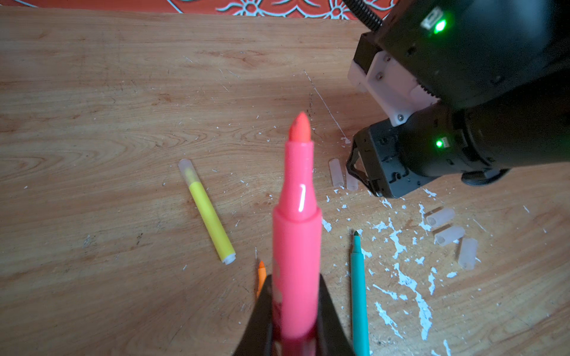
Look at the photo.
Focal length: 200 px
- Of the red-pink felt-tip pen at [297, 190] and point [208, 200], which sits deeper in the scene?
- Point [208, 200]
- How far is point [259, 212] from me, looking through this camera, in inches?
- Around 9.9 in
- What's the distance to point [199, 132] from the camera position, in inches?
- Around 11.6 in
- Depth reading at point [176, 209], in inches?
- Around 9.4 in
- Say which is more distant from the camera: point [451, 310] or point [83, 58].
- Point [83, 58]
